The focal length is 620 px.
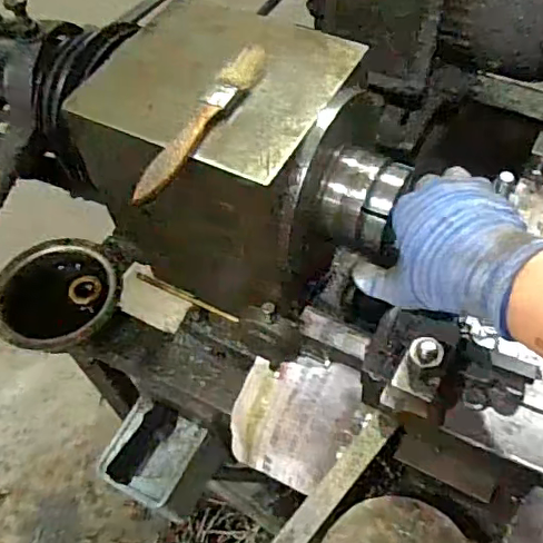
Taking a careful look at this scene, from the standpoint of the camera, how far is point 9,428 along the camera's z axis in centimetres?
142.3

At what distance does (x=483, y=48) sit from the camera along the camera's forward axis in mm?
660

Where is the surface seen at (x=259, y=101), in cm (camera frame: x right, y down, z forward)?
(-0.7, -11.8, 43.5)

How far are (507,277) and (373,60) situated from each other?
1.317ft

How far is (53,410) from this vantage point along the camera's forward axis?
1480 millimetres

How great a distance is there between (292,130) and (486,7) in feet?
1.117

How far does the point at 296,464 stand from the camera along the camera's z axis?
608 mm

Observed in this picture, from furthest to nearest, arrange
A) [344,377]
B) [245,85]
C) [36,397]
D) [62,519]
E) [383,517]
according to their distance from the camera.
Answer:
[36,397]
[62,519]
[344,377]
[245,85]
[383,517]

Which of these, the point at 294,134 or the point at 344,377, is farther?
the point at 344,377

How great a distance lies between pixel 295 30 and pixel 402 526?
14.17 inches

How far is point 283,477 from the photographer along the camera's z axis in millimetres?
623

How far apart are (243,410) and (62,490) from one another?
2.871 feet

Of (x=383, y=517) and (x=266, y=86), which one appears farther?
(x=266, y=86)

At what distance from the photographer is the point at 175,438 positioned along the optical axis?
2.221 ft

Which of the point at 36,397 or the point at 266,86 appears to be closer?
the point at 266,86

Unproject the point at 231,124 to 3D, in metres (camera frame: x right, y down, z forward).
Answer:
(-0.026, -0.100, 0.426)

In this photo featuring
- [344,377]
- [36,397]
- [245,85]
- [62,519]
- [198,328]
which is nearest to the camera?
[245,85]

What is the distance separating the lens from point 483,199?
0.369 meters

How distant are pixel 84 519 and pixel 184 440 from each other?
0.755 m

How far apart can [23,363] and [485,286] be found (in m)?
1.350

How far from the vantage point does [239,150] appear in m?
0.409

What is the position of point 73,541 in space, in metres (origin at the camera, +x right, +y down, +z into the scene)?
(-0.392, 0.540, 1.261)

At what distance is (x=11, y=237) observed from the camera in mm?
1496
